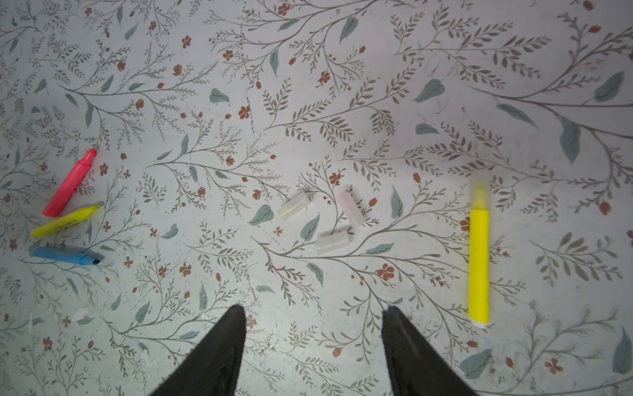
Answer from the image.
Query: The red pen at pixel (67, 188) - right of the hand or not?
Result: No.
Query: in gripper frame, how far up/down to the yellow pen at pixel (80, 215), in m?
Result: It's 0.081 m down in the gripper's frame.
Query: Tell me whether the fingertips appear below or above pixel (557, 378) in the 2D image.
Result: The fingertips appear above pixel (557, 378) in the 2D image.
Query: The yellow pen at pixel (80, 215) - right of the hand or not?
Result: No.
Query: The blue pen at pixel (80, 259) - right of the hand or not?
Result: No.
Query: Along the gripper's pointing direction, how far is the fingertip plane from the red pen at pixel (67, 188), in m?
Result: Around 0.234 m forward.
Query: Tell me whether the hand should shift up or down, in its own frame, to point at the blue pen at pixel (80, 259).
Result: It's down.
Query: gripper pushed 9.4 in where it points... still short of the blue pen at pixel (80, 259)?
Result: No.
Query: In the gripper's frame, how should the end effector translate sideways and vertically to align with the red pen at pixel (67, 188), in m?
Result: Move the gripper 0.361 m left and 0.054 m down.
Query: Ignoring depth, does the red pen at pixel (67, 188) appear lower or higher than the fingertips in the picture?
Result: The red pen at pixel (67, 188) is higher in the picture.
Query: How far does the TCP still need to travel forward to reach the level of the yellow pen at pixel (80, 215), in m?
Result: Close to 0.209 m.
